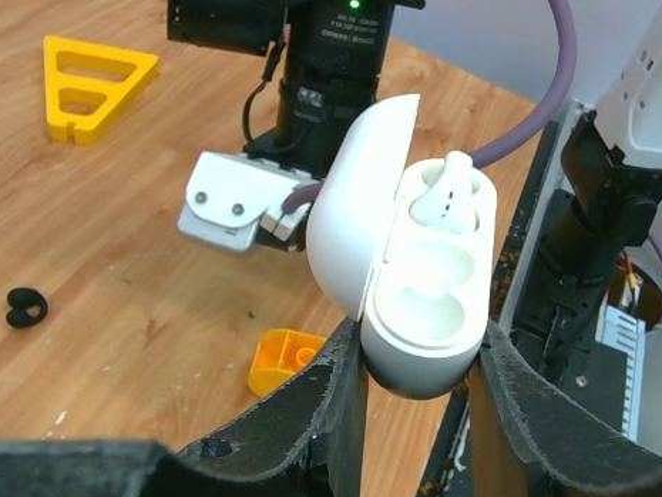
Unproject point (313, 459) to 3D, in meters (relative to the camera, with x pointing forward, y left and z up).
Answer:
(0.071, 0.002, -0.024)

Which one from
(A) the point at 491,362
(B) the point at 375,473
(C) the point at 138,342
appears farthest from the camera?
(C) the point at 138,342

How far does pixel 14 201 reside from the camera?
1.586 ft

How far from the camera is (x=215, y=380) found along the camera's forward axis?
41.5cm

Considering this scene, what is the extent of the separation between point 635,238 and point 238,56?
17.24 inches

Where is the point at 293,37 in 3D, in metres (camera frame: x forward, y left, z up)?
(0.347, 0.019, 0.116)

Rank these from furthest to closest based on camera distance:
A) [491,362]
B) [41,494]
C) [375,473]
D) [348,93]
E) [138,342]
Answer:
1. [138,342]
2. [375,473]
3. [348,93]
4. [491,362]
5. [41,494]

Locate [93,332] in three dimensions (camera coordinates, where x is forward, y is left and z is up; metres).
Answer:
(0.423, 0.150, -0.054)

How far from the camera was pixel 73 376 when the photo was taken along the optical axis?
400 millimetres

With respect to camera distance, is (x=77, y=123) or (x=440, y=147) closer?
(x=77, y=123)

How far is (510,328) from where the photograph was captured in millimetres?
494

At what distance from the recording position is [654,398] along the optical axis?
467 millimetres

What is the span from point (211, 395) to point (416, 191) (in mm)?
307

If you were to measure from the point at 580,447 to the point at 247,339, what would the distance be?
14.93 inches

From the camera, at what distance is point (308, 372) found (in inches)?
4.23

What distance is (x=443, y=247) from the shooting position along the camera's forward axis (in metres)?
0.12

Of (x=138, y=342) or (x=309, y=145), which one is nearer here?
(x=309, y=145)

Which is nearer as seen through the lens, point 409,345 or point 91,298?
point 409,345

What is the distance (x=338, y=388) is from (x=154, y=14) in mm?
670

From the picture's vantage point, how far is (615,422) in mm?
441

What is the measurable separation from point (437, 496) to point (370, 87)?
25.9 cm

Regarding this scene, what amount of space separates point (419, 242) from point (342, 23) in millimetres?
234

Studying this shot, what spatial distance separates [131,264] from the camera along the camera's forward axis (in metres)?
0.46
